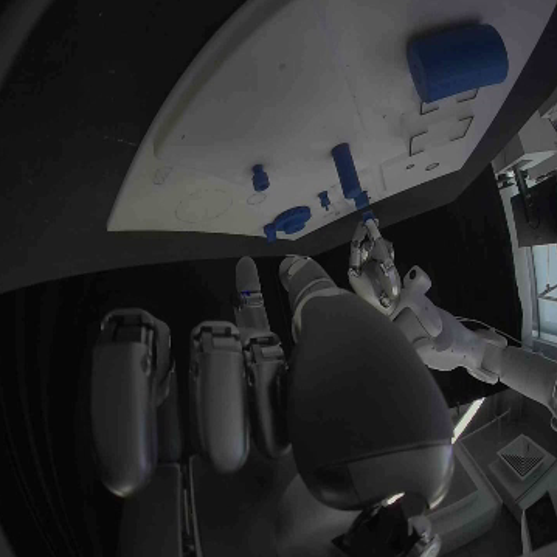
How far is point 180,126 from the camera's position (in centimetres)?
9.8

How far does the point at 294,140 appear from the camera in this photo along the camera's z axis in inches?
5.67

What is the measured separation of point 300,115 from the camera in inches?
4.77

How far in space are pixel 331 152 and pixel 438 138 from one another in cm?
11.5

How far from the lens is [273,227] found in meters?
0.337

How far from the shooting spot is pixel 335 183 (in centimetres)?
26.8

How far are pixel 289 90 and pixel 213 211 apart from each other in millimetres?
161

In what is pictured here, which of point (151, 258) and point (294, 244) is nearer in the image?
point (151, 258)

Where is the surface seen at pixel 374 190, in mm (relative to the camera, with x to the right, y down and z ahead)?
(156, -121, 312)

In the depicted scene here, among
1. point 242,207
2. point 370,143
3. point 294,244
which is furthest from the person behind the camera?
point 294,244

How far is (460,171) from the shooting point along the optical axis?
300 mm

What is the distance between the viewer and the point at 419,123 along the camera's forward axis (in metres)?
0.140

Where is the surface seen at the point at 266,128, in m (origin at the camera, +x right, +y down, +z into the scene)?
(-0.009, -0.079, 0.124)

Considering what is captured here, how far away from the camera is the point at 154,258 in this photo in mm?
297

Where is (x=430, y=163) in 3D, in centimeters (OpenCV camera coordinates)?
(21.5, -14.1, 23.7)

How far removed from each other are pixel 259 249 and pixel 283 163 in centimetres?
31.3

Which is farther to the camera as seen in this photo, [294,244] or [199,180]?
[294,244]

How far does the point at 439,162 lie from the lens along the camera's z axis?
0.236m

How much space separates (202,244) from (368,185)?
0.878 feet

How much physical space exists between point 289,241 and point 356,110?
0.385 m

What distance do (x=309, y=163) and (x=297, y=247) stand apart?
0.427 m

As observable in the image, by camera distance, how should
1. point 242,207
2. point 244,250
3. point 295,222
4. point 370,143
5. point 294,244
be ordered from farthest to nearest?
point 294,244, point 244,250, point 295,222, point 242,207, point 370,143

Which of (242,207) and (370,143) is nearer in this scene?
(370,143)
